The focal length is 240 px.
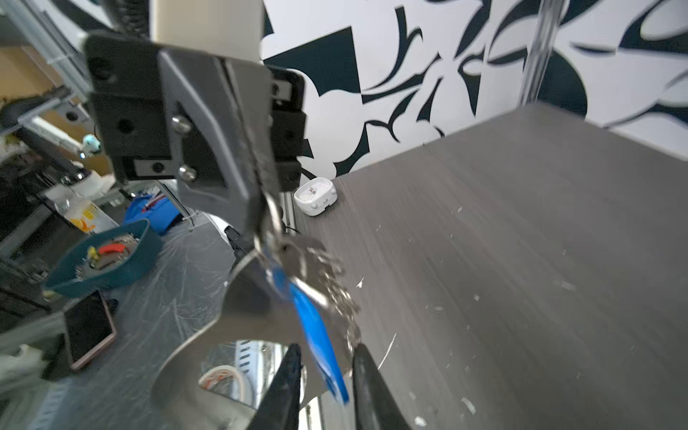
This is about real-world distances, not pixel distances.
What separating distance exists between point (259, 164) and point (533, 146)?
0.683 meters

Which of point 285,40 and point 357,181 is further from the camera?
point 357,181

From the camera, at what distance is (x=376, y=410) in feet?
0.203

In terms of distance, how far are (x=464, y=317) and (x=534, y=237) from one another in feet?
0.613

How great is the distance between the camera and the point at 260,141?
0.085m

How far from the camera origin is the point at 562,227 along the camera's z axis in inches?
15.72

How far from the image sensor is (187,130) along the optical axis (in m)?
0.105

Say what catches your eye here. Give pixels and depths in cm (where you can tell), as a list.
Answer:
- small white clock (315, 195): 56.2 cm
- blue tag (318, 331)

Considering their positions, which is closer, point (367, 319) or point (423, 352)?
point (423, 352)

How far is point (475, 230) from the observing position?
43.7 centimetres

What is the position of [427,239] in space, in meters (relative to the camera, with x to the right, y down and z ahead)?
(0.186, 0.039, 0.452)

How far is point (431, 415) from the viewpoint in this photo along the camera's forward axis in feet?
0.940

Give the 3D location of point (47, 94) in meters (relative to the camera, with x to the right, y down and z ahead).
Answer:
(-0.620, -0.256, 0.534)

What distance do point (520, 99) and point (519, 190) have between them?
41.2 centimetres

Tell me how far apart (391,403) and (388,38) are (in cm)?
66.5

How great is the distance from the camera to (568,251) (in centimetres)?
37.0

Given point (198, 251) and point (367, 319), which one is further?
point (198, 251)

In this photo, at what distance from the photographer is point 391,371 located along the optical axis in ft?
1.072
